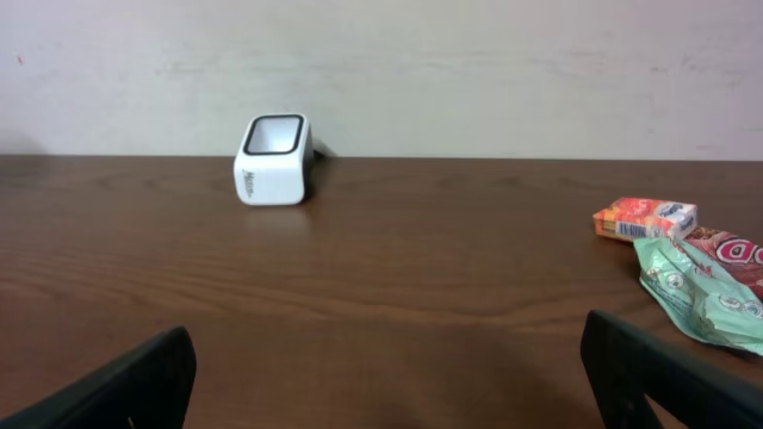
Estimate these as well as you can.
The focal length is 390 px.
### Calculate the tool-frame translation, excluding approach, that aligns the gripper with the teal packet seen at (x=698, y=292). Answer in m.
right by 0.24, then down by 0.10

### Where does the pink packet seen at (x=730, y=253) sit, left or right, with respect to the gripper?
right

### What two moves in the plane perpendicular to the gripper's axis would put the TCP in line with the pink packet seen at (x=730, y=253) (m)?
right by 0.30, then down by 0.10

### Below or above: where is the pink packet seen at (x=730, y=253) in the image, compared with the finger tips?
above

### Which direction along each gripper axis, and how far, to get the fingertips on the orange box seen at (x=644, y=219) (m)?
right by 0.25, then down by 0.09, then forward by 0.26

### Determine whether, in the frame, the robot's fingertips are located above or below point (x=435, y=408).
above

